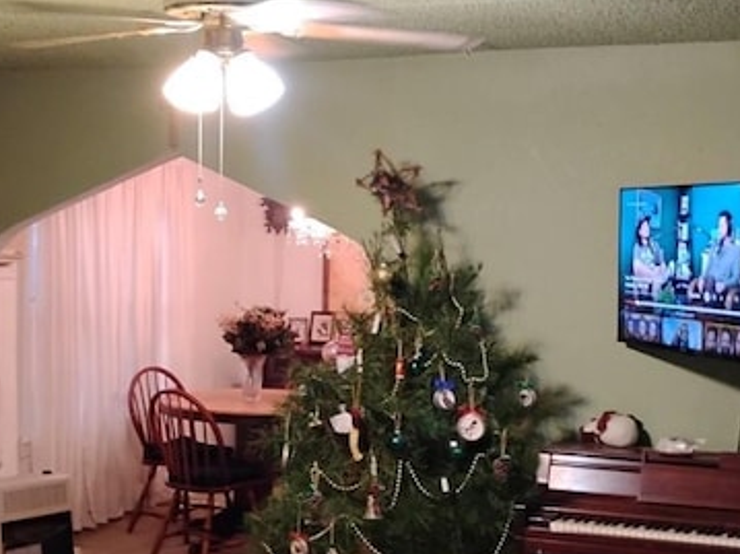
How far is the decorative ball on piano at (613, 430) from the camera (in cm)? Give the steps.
Edges: (580, 428), (646, 441)
Actual size ~ 23.1 cm
Size in pixels = sqrt((646 - 580)**2 + (441 - 428)**2) = 67 px
Focal length ~ 1420 px
Distance = focal length * actual size / size in pixels = 1420 * 23.1 / 67 = 489.6 cm
